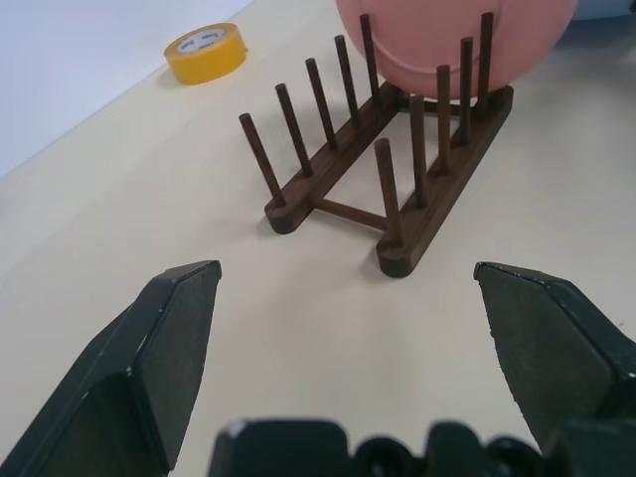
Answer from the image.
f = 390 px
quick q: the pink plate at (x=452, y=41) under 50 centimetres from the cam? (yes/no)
Yes
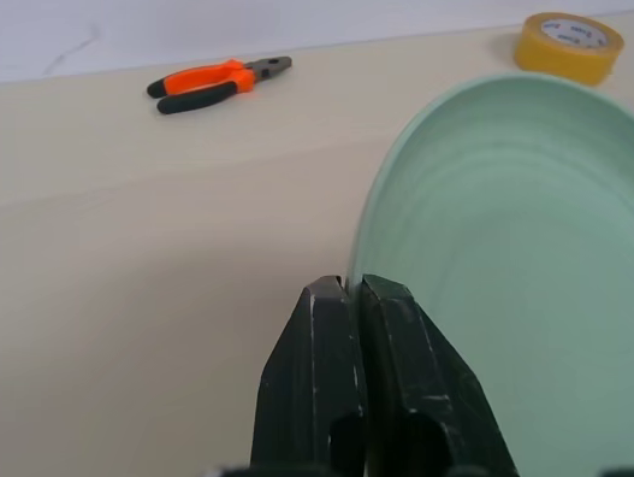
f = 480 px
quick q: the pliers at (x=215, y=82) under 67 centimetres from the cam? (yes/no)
Yes
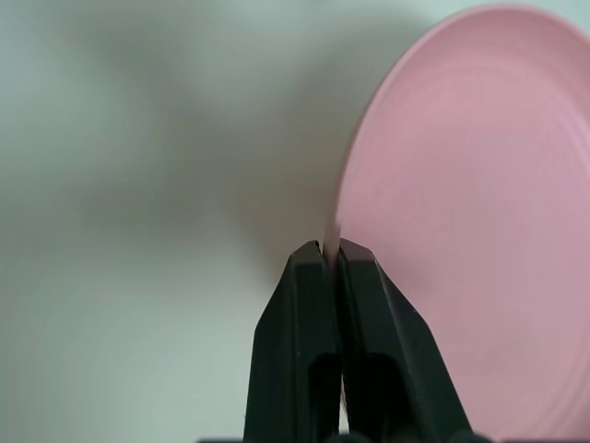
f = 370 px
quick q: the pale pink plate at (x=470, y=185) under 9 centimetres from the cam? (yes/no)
No
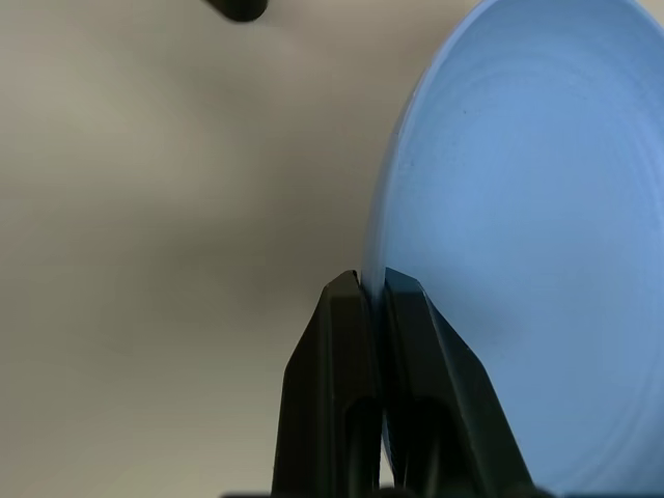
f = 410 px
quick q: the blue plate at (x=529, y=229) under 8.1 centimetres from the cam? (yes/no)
No
